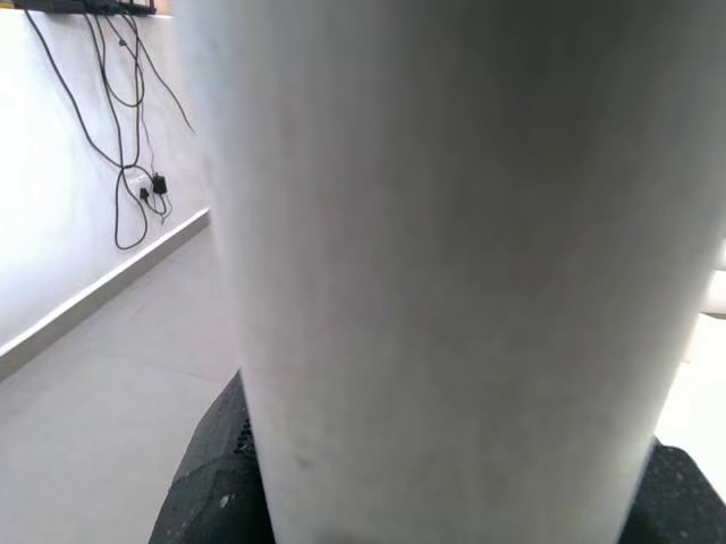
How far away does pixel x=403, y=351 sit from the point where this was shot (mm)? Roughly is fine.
53mm.
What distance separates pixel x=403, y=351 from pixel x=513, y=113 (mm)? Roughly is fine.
28mm.
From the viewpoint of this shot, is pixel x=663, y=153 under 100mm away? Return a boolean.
True
